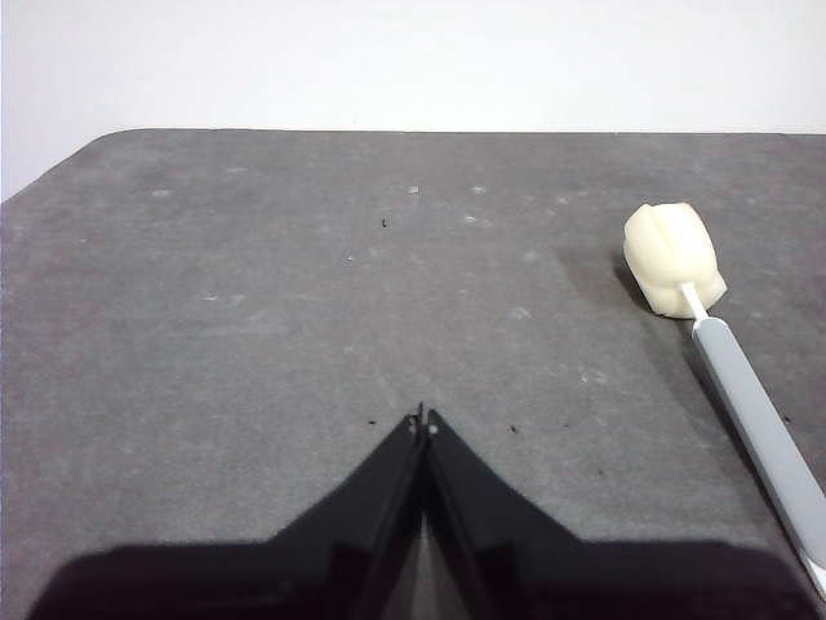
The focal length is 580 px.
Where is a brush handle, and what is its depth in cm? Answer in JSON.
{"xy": [787, 477], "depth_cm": 25.6}
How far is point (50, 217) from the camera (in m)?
0.495
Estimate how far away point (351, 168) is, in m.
0.611
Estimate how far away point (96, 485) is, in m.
0.261
